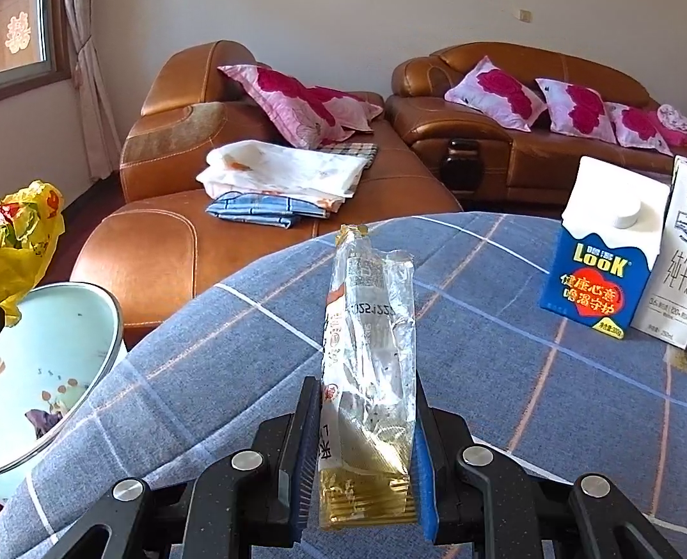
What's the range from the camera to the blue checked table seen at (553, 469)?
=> Estimated at 16.1 cm.
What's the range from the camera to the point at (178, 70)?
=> Estimated at 128.2 cm.
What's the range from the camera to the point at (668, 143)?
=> Estimated at 182.9 cm.
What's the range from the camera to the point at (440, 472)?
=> Estimated at 7.2 cm.
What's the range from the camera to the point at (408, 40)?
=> Estimated at 222.0 cm.
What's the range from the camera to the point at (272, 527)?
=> Estimated at 6.3 cm.
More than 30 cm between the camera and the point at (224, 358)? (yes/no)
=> no
